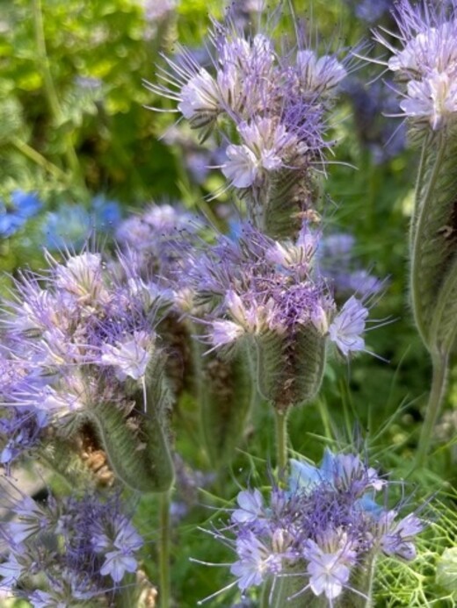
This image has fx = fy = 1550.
Is the clump of flowers at pixel <260, 118>'s width under 10 cm? (Y/N) Y
Let me know whether the purple flower at pixel <315, 528> exceeds 3 cm in width. (Y/N) Y
What's the depth of the blue flower in background at pixel <80, 223> in this frame? about 53.8 cm
